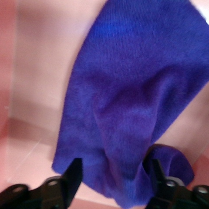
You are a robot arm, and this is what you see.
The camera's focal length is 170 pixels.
Along its own axes, the gripper should go toward the cloth at 137,87 by 2 centimetres to the right and 8 centimetres up.
